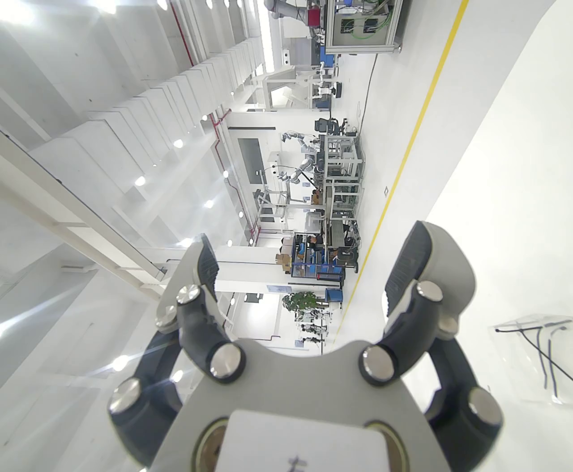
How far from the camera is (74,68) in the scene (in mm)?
2408

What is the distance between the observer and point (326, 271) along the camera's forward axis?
5261 millimetres

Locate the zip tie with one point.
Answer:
[547, 358]

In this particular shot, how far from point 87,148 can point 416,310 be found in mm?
3870

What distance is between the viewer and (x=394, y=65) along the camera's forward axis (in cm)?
257.8

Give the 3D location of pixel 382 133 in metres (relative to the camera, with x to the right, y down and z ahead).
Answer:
(1.180, -1.316, 2.985)

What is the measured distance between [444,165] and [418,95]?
0.91 metres

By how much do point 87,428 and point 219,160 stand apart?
6340 millimetres

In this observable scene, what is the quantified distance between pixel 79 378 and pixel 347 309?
17.147 ft

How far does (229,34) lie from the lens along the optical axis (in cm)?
474.5

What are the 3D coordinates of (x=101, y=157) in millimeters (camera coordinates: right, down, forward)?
(-2769, -869, 2738)

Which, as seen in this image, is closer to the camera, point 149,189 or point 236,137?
point 149,189

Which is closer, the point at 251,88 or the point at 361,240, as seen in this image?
the point at 361,240

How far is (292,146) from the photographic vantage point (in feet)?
22.42

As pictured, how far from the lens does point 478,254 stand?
1.305 ft

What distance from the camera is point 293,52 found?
5.72 m

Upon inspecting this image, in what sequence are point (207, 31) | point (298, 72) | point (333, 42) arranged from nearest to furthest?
1. point (333, 42)
2. point (207, 31)
3. point (298, 72)

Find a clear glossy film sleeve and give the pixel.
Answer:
(515,367)

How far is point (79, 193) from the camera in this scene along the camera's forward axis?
2641mm
